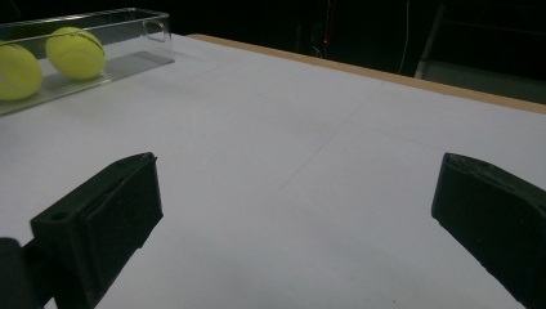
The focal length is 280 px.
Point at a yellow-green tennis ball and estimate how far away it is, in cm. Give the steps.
Pixel: (75, 50)
Edges: (75, 27), (75, 77)
Size in pixels = 77 - 27 = 50 px
Real size ≈ 6.0 cm
Depth = focal length × real size / size in pixels = 280 × 6.0 / 50 = 33.6 cm
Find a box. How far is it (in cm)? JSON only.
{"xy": [131, 31], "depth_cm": 38.9}
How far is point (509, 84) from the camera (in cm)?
124.6
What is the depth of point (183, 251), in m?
0.172
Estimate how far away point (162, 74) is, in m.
0.422
